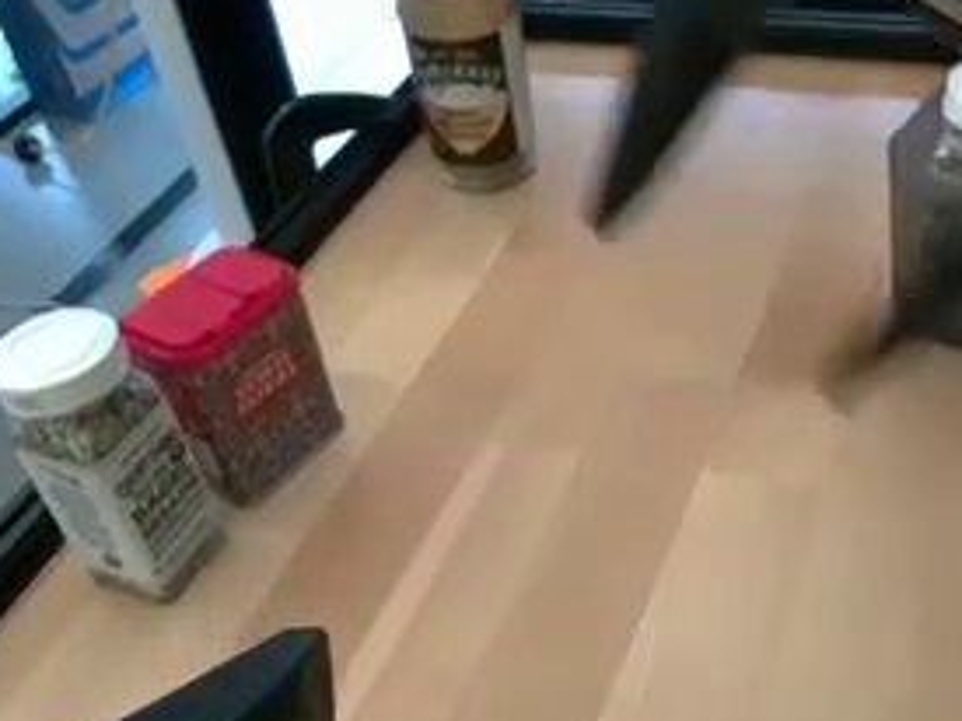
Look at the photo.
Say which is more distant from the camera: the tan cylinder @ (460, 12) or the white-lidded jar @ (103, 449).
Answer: the tan cylinder
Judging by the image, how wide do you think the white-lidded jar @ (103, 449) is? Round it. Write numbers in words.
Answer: five centimetres
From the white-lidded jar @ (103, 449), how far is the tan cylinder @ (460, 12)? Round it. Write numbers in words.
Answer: thirty centimetres
